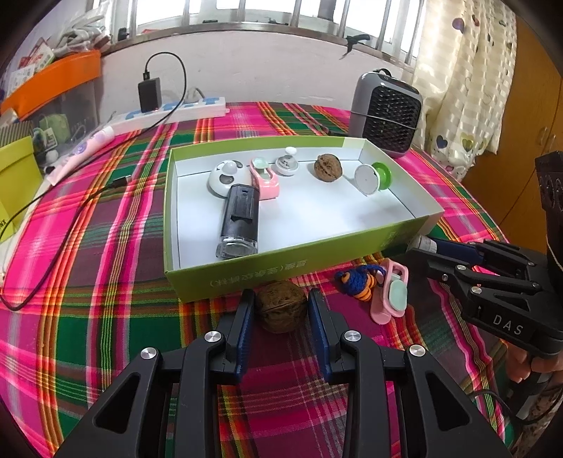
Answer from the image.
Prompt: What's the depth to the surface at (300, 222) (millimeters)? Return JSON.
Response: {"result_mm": 181}

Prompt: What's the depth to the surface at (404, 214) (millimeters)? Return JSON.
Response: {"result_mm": 211}

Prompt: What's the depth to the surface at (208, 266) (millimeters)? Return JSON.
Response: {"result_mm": 102}

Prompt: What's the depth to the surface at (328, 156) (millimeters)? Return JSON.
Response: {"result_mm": 213}

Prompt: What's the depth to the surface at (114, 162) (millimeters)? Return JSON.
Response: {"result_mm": 223}

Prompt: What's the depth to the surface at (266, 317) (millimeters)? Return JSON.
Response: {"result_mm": 107}

